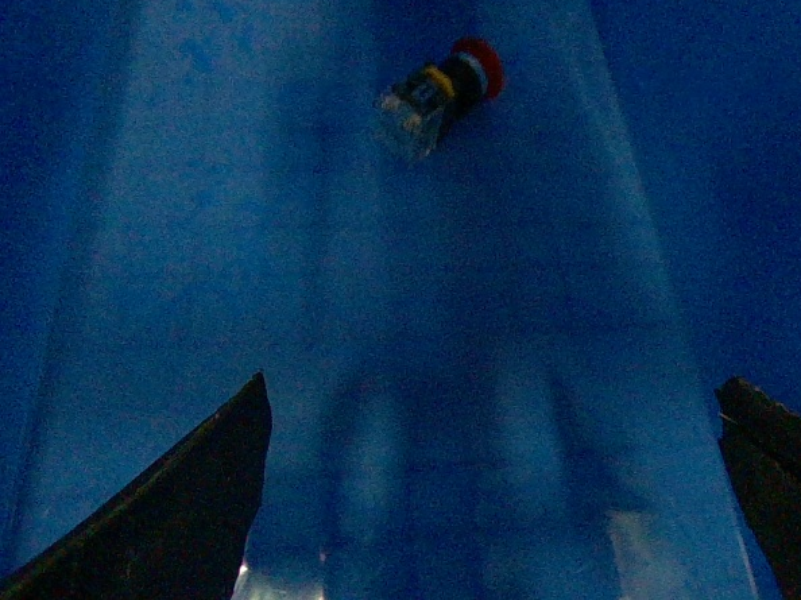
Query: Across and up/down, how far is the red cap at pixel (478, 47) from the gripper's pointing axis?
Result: right by 0.012 metres, up by 0.031 metres
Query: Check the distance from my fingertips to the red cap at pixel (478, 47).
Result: about 0.254 metres
